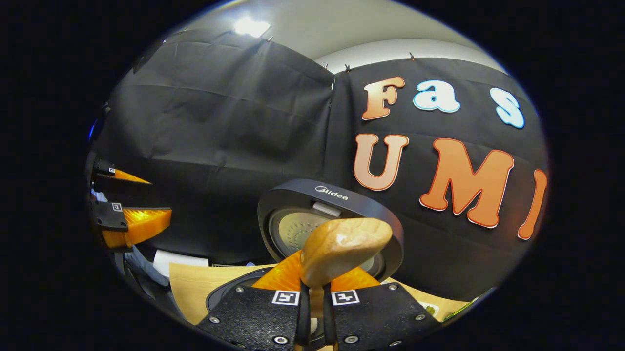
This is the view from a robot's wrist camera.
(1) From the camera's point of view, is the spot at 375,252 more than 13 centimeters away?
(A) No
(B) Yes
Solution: A
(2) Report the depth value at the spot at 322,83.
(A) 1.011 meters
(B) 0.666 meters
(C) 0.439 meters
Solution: A
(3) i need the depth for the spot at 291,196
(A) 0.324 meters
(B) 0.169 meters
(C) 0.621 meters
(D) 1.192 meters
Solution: B
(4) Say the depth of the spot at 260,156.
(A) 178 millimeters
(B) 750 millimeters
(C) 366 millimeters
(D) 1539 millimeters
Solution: B
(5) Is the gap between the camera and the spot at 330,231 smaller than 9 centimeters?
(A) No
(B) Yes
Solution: B
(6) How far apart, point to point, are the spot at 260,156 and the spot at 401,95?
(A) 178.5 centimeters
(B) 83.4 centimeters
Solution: B
